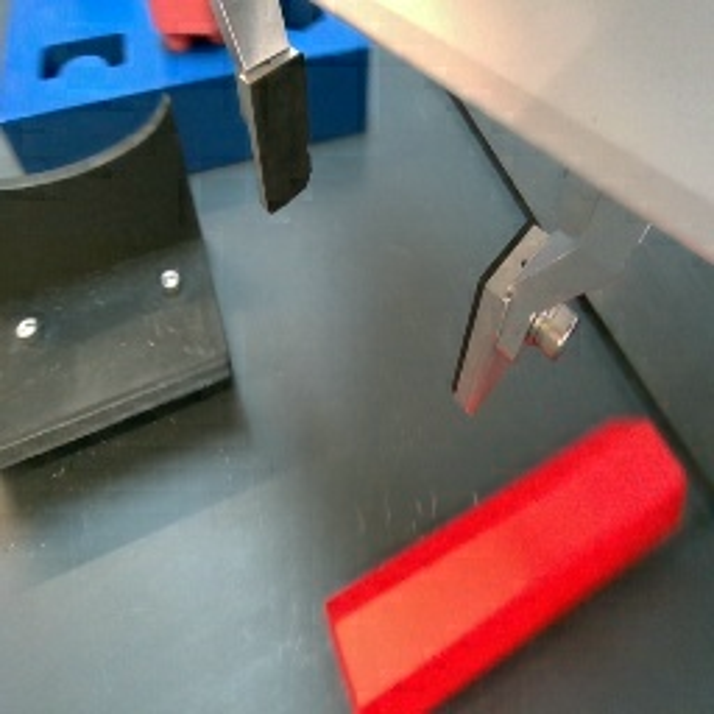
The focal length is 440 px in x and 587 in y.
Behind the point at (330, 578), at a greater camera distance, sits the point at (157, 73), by 2.9 inches.
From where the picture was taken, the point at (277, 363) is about 9.4 inches away.
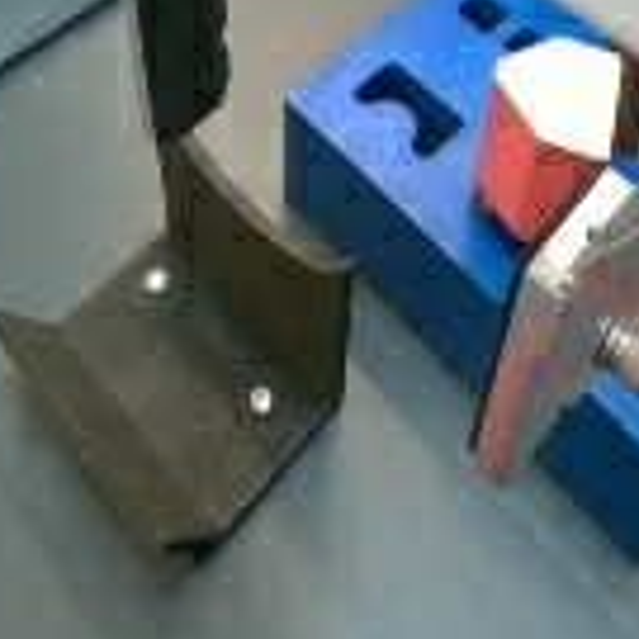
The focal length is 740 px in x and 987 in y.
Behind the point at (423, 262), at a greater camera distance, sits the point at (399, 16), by 2.6 inches.
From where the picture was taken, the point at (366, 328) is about 14.5 inches away.
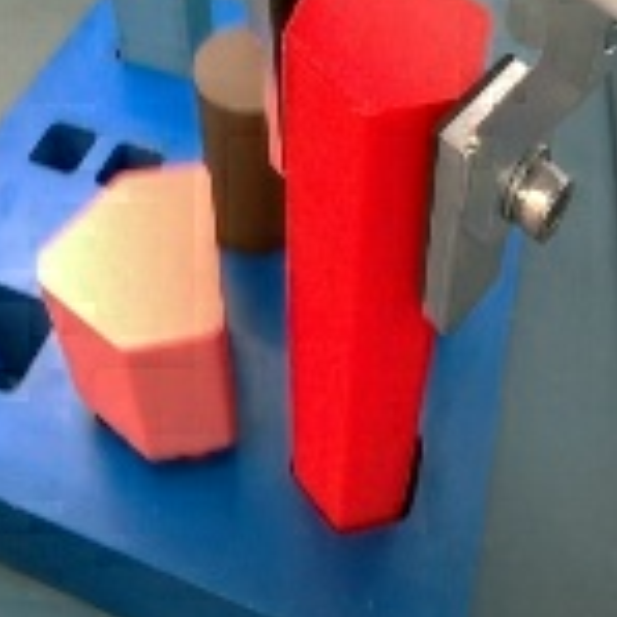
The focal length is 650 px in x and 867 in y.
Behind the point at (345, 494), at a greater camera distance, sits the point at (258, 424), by 1.4 inches.
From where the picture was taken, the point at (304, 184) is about 5.5 inches away.
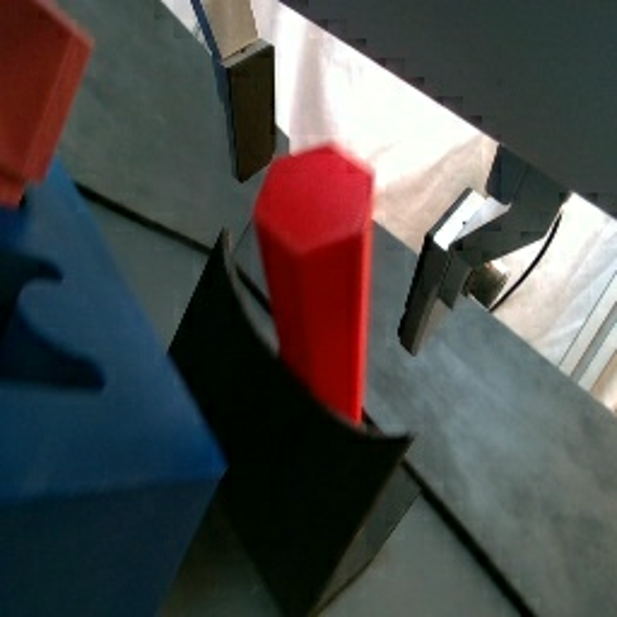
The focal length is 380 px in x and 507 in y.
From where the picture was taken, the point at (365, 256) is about 4.8 inches away.
